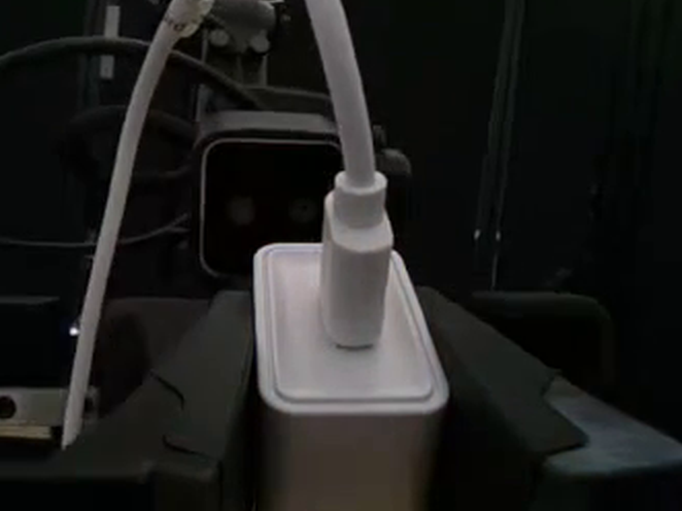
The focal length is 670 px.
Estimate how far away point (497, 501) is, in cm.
6.6
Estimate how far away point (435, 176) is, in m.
1.30
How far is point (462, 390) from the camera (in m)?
0.07
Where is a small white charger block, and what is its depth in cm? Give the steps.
Position in the image: (355, 400)
Edge pixels: (262, 404), (444, 404)
Apparent span = 444 − 262 = 182 px
Physical span ≈ 2.1 cm
Distance = focal length × physical span ÷ apparent span = 670 × 2.1 ÷ 182 = 7.7 cm
